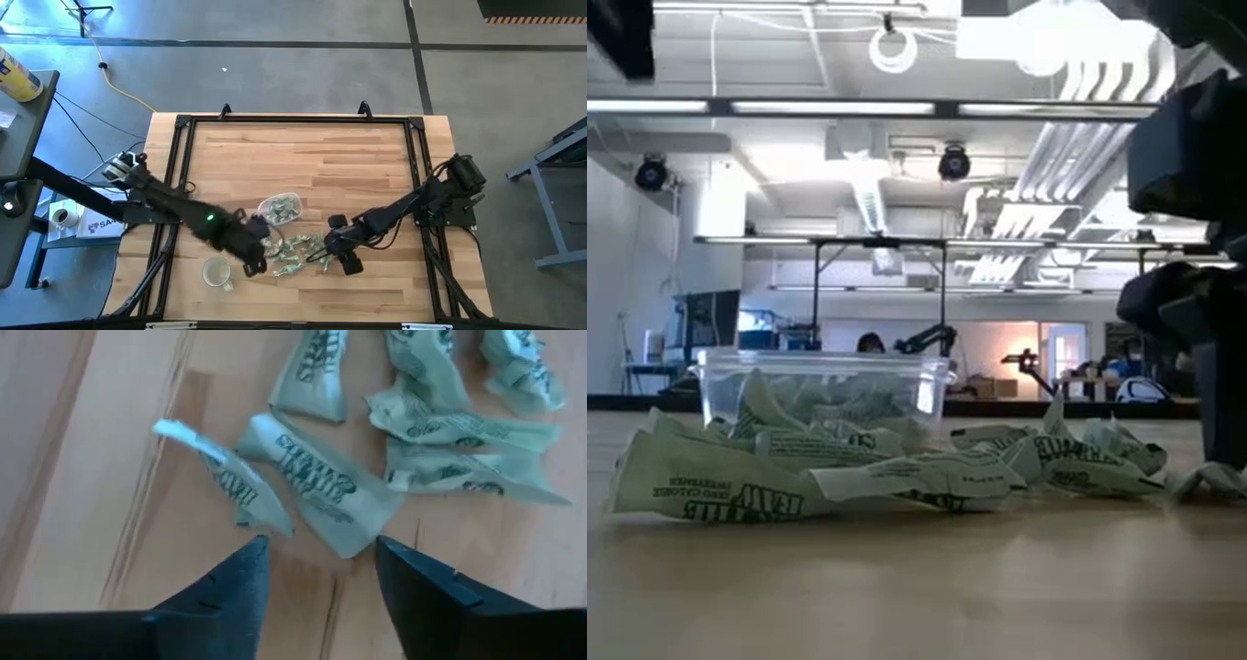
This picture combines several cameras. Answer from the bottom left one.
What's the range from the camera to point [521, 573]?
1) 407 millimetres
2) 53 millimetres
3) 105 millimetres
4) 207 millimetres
3
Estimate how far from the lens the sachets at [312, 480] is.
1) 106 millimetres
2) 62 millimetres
1
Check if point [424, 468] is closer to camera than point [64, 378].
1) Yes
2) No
1
